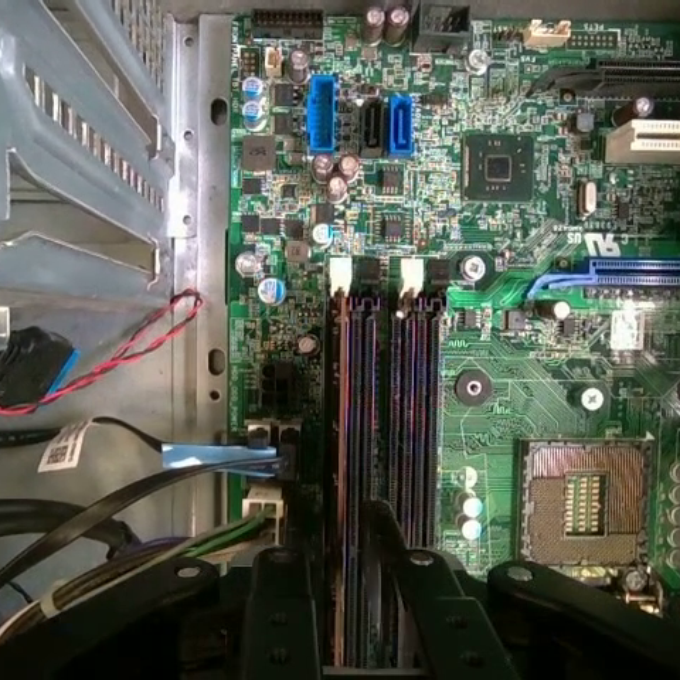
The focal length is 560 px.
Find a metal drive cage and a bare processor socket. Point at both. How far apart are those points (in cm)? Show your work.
Metal drive cage: at (17, 128), depth ≈ 8.0 cm
Bare processor socket: at (590, 502), depth ≈ 18.7 cm
Offset in the image plane ≈ 16.2 cm
Depth offset = 18.7 - 8.0 = 10.7 cm
Straight-line distance = sqrt(offset in the image plane^2 + depth offset^2) = sqrt(16.2^2 + 10.7^2) = 19.4 cm
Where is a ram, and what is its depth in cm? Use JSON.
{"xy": [342, 454], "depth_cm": 17.3}
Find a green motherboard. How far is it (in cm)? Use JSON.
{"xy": [526, 356], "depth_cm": 18.5}
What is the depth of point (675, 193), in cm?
18.4
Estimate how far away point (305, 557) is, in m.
0.112
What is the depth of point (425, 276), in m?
0.167
